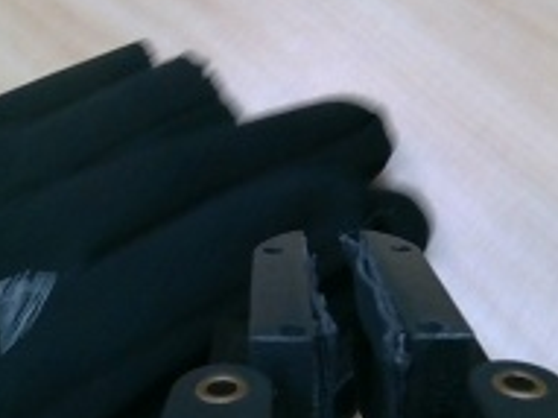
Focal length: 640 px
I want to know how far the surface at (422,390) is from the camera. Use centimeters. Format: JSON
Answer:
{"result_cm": 7.2}
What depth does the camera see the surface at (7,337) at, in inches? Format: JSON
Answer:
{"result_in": 5.7}
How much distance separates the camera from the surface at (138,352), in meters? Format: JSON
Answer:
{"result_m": 0.139}
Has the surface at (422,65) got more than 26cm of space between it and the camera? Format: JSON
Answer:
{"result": false}
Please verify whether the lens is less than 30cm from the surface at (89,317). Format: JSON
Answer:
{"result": true}
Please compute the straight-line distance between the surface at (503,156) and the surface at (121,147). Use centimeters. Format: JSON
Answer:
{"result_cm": 10.6}
